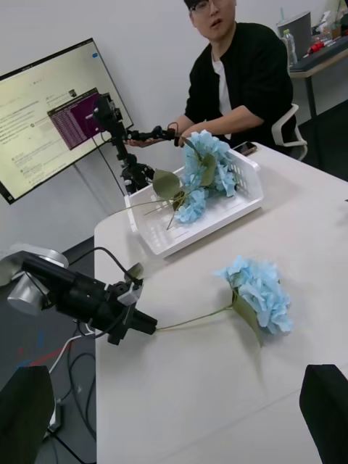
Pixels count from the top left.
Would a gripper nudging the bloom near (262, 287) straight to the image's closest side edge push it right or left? right
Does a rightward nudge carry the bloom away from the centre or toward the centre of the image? away from the centre
